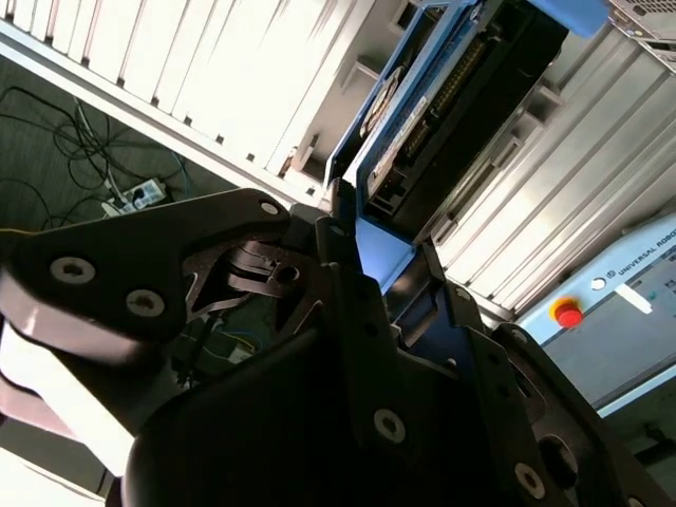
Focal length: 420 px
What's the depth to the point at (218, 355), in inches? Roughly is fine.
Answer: 71 in
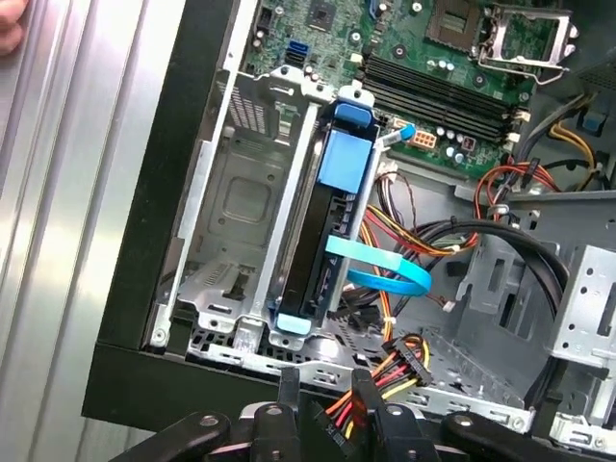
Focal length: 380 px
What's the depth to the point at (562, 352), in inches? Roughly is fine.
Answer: 8 in
